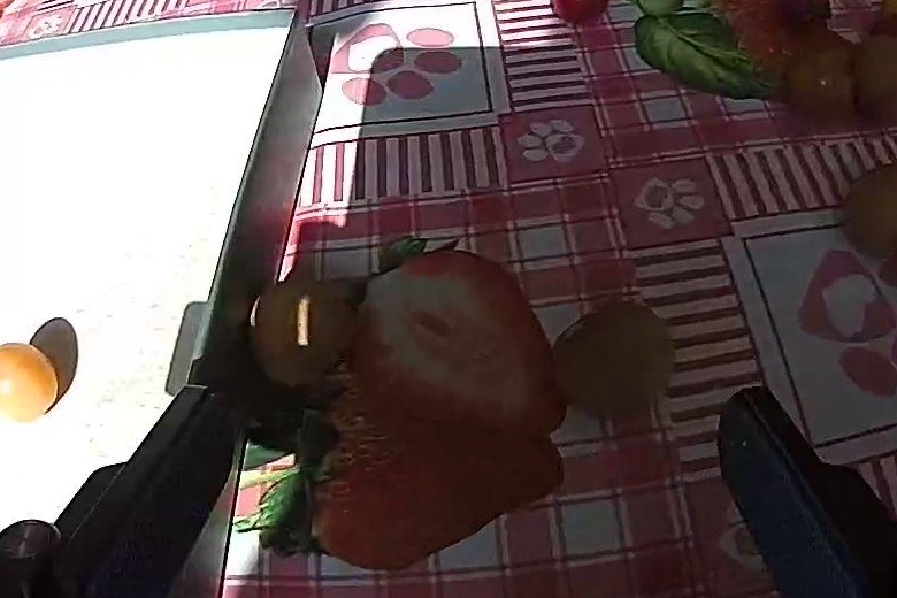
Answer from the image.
Which side, right or left, should the arm veer to avoid clipping the brown round fruit at (616, 358)?
[A] left
[B] right
[A] left

Which half of a mirrored copy of this photo contains the brown round fruit at (616, 358), right or left?
[A] right
[B] left
[B] left

Moving the dull brown fruit at (884, 61) away from the photo's centre by pulling: which side is the puller on, right or left?
[A] left
[B] right
[B] right

If rows were numbered upward starting from the bottom edge, which of the brown round fruit at (616, 358) or the dull brown fruit at (884, 61) would be in a higher-numbered row?
[A] the dull brown fruit
[B] the brown round fruit
[A] the dull brown fruit

Does moving the white tray at (4, 191) to the image centre require decreasing its x-coordinate?
[A] no
[B] yes
[A] no

If a gradient fades the image to black at its top edge, which of the brown round fruit at (616, 358) or the dull brown fruit at (884, 61) would be dimmed more?
[A] the brown round fruit
[B] the dull brown fruit
[B] the dull brown fruit

